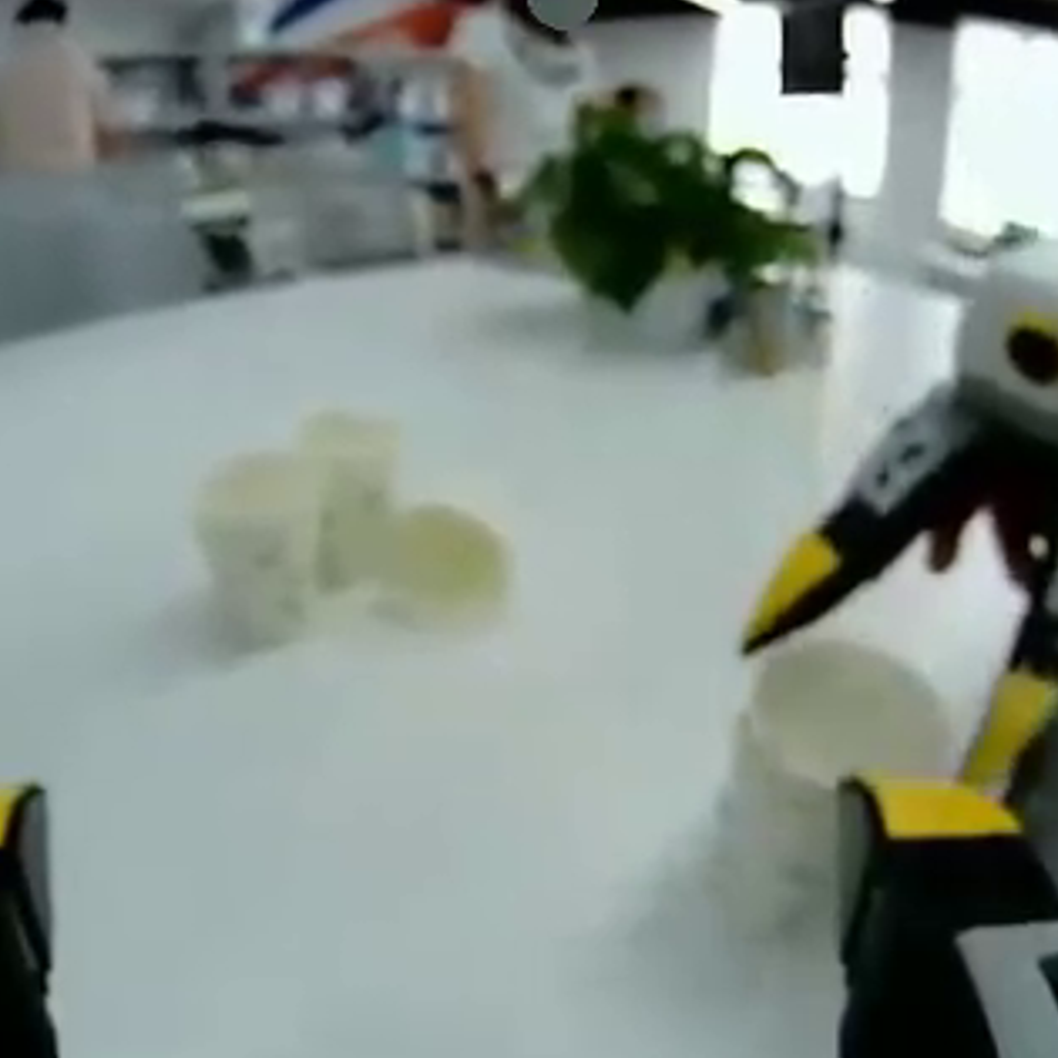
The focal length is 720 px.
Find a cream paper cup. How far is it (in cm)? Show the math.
Pixel: (347, 448)
Opposite edges: (349, 414), (349, 582)
Size in pixels = 582 - 414 = 168 px
Real size: about 10.1 cm
Distance from the camera = focal length * real size / size in pixels = 720 * 10.1 / 168 = 43.3 cm
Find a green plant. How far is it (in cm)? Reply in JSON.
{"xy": [639, 206], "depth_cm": 73.5}
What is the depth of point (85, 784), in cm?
27.9
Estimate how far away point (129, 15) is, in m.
4.003
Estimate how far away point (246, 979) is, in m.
0.204
